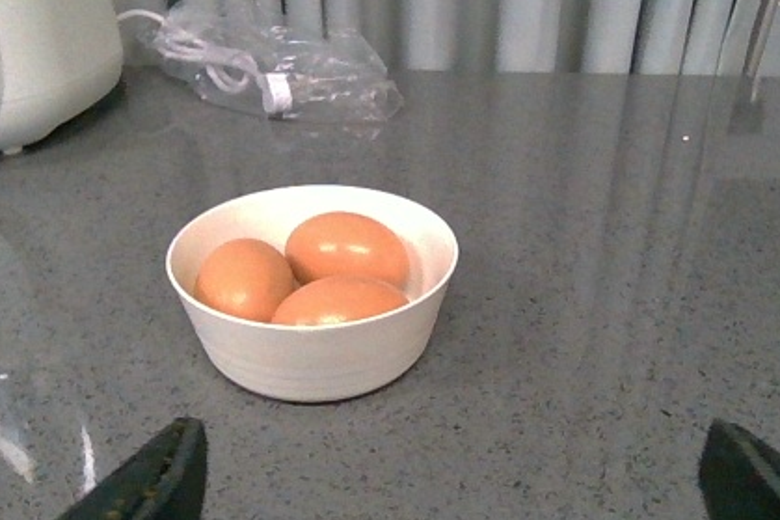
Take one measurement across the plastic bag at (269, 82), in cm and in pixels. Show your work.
True span ~ 7.0 cm
Endpoints: (261, 113), (286, 27)
Span in pixels = sqrt((286 - 261)**2 + (113 - 27)**2) = 90 px
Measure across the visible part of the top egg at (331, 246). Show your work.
True span ~ 5.4 cm
Endpoints: (285, 244), (406, 251)
Span in pixels = sqrt((406 - 285)**2 + (251 - 244)**2) = 121 px
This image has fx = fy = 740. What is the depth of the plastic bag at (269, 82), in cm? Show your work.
Depth = focal length * true span / span in pixels = 740 * 7.0 / 90 = 57.6 cm
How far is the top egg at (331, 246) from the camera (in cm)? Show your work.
Depth = focal length * true span / span in pixels = 740 * 5.4 / 121 = 33.0 cm
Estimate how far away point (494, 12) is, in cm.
70.4
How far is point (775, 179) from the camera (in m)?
0.484
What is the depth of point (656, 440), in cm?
27.5
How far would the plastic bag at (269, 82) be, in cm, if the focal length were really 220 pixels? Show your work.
Depth = focal length * true span / span in pixels = 220 * 7.0 / 90 = 17.1 cm
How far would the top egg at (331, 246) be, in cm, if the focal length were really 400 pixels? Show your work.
Depth = focal length * true span / span in pixels = 400 * 5.4 / 121 = 17.9 cm
